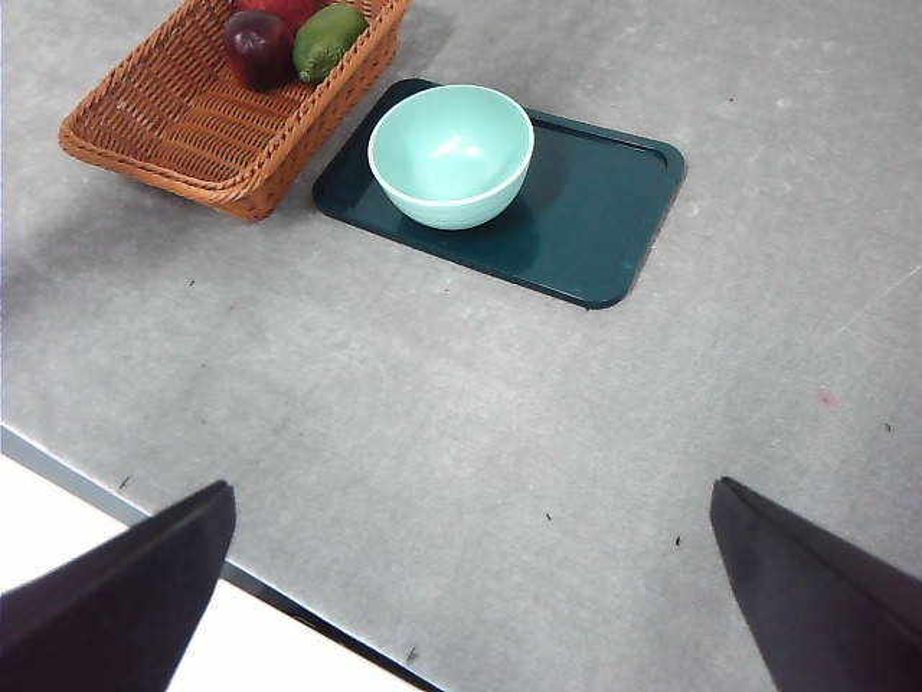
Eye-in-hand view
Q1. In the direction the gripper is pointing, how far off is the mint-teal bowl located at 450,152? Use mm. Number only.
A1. 431

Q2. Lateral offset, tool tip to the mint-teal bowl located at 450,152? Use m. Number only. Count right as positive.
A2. -0.018

